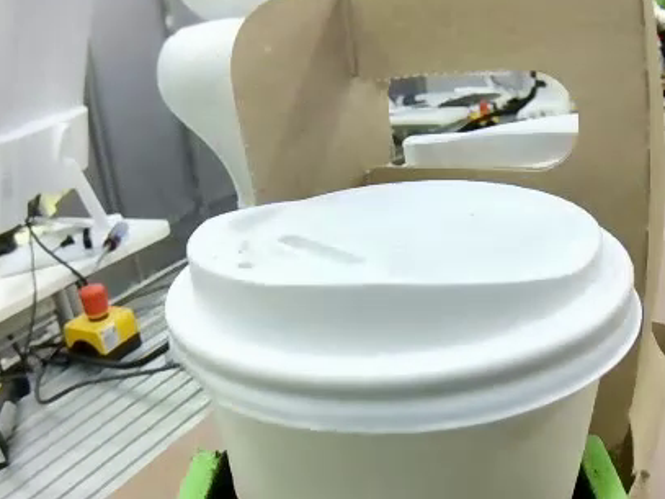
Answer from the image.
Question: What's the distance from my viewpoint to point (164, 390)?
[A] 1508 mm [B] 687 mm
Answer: B

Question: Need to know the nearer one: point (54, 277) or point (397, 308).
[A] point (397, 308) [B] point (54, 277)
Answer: A

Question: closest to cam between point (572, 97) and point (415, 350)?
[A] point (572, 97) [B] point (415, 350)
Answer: B

